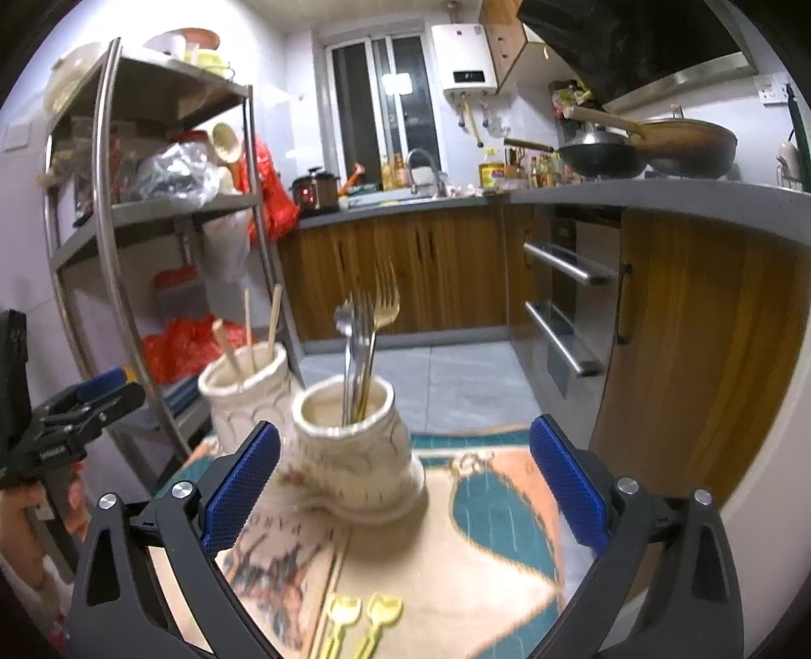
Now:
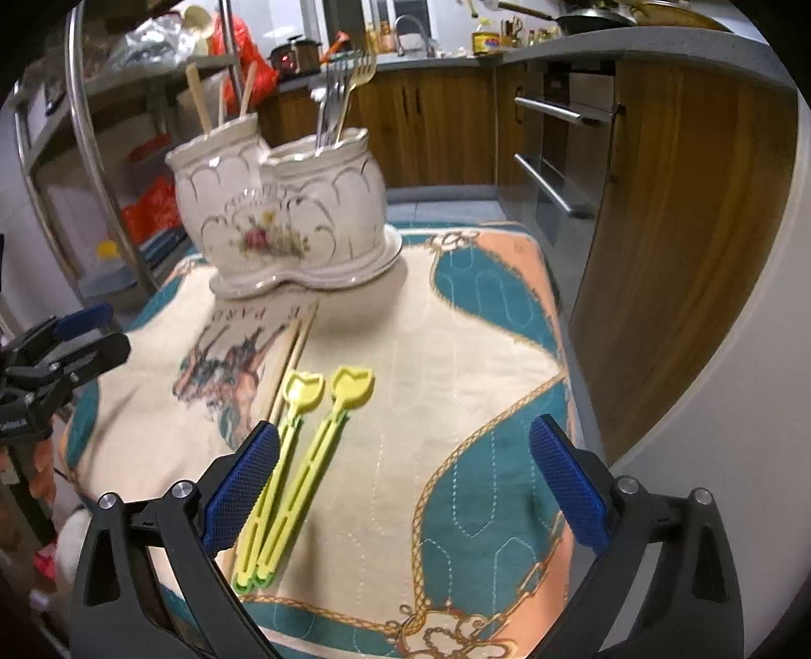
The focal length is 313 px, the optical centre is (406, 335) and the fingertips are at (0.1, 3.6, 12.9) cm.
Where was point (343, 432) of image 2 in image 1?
[379, 647]
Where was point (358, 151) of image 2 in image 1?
[387, 423]
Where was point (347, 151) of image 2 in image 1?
[379, 426]
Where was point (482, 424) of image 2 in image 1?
[487, 639]
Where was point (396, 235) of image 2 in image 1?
[418, 467]
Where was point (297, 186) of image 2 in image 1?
[332, 454]
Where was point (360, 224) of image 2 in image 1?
[389, 481]
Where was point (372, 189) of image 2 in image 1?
[399, 452]
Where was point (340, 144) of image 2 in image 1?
[372, 420]
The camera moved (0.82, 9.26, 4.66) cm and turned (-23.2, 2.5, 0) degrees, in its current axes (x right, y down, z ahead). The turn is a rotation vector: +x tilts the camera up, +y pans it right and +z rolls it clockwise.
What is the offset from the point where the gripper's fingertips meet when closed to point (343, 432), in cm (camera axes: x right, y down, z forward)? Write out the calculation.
In image 1: (379, 647)
Lens distortion: too large to triangulate
Estimated depth ≈ 16.3 cm
Right of the camera ≈ -3.4 cm
Down from the camera ≈ 5.3 cm
From the fingertips = (right, down, depth) − fingertips = (-3.4, 5.3, 16.3) − (0.1, 3.6, 12.9) = (-3.5, 1.7, 3.4) cm
Between the fingers? no
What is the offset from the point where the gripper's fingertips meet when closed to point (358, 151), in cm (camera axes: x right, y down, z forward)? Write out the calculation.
In image 1: (387, 423)
Lens distortion: too large to triangulate
Estimated depth ≈ 17.9 cm
Right of the camera ≈ -3.2 cm
Down from the camera ≈ -12.1 cm
From the fingertips = (right, down, depth) − fingertips = (-3.2, -12.1, 17.9) − (0.1, 3.6, 12.9) = (-3.3, -15.7, 5.0) cm
Between the fingers? no
